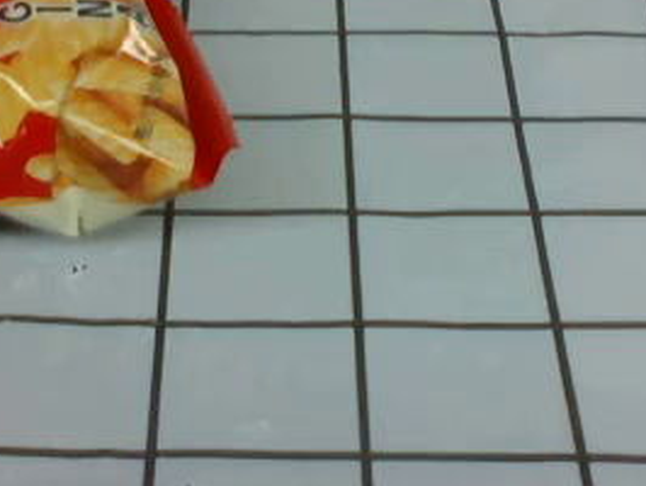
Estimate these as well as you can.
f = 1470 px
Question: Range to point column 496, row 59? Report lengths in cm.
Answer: approximately 45.0cm

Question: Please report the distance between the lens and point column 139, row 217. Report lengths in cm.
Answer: approximately 39.3cm

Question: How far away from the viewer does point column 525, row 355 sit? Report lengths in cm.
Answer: approximately 36.6cm

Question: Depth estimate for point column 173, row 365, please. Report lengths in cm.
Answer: approximately 35.7cm

